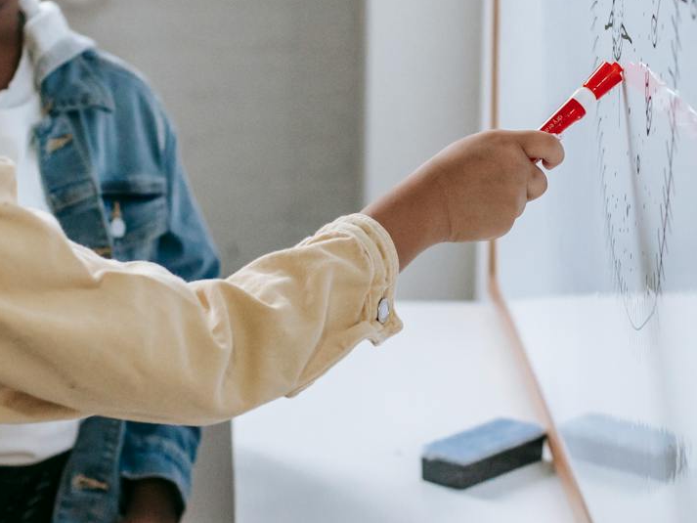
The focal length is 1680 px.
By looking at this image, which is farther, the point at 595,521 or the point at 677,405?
the point at 595,521

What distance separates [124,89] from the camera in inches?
59.0

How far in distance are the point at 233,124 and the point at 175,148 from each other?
101 cm

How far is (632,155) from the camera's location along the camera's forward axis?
105 cm

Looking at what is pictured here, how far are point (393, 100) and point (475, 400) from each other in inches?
22.5

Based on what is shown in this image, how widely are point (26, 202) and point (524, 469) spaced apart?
49 cm

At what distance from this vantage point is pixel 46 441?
1.47 m

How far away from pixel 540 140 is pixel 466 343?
890 millimetres

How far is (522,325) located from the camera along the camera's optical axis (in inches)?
66.0

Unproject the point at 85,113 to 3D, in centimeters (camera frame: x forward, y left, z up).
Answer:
(147, 23, 13)

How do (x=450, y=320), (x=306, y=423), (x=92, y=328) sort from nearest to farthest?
(x=92, y=328), (x=306, y=423), (x=450, y=320)

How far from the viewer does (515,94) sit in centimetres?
165

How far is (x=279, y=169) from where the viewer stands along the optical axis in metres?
2.54

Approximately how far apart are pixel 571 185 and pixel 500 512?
29 centimetres

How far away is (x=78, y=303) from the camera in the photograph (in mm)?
849

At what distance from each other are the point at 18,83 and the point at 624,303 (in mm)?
643

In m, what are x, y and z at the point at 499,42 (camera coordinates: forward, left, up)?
(1.80, -0.16, 0.24)

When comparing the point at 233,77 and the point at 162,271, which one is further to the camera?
the point at 233,77

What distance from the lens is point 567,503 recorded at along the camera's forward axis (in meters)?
1.41

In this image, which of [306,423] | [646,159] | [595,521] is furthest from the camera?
[306,423]

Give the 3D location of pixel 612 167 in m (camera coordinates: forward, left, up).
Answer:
(1.12, -0.18, 0.06)

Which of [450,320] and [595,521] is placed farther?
[450,320]

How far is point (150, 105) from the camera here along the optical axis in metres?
1.52
